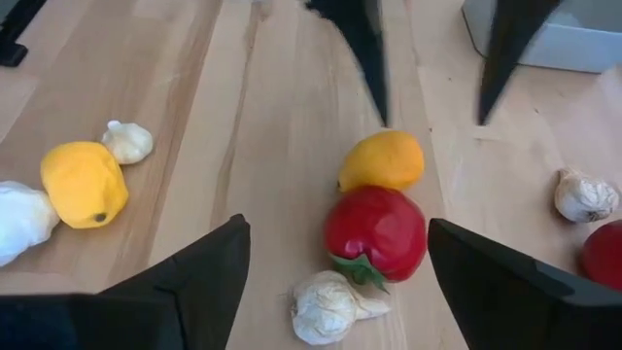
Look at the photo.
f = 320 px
Of the two upright gridlines in a rule-of-thirds overlay, which one, left or right, is more distant from the red tomato at 601,256?
left
When shrinking the frame from the right edge only, which survives the crop longest, the small garlic bulb at 586,195 or the large garlic bulb at 29,218?
the large garlic bulb
Which half of the photo should I crop off to remove the large garlic bulb at 29,218, left or right?
left
Which side of the small garlic bulb at 586,195 do I put my fingers on to slide it closer to the gripper, right or left, in the camera view?
right
If the picture were flipped upside down, would the small garlic bulb at 586,195 be above the red tomato at 601,256?
no
